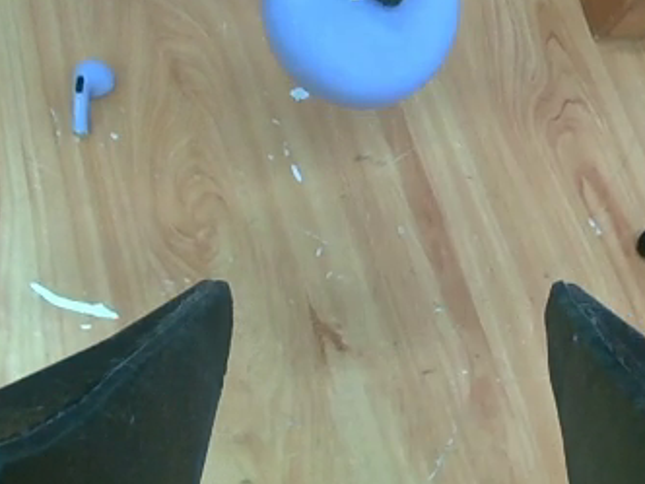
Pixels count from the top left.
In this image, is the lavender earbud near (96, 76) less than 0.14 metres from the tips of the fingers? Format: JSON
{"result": false}
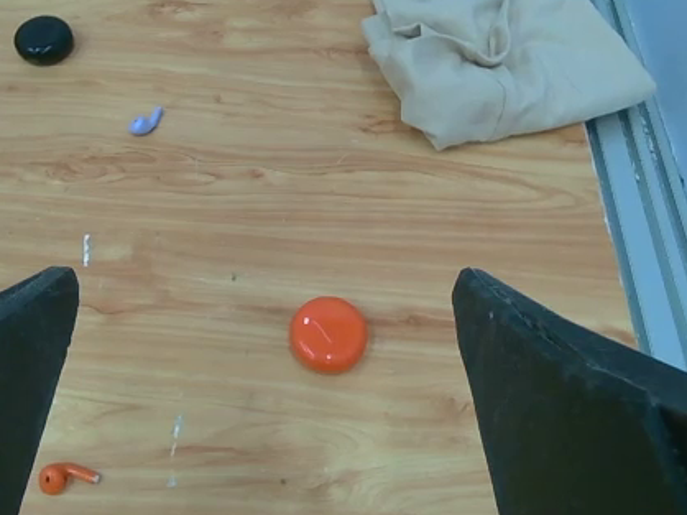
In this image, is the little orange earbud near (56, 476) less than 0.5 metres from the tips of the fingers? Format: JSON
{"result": true}
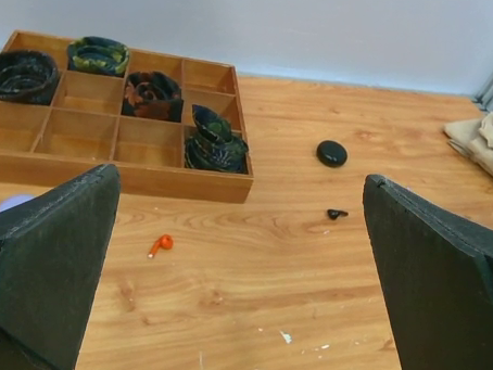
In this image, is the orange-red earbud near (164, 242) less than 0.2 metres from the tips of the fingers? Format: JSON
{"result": false}
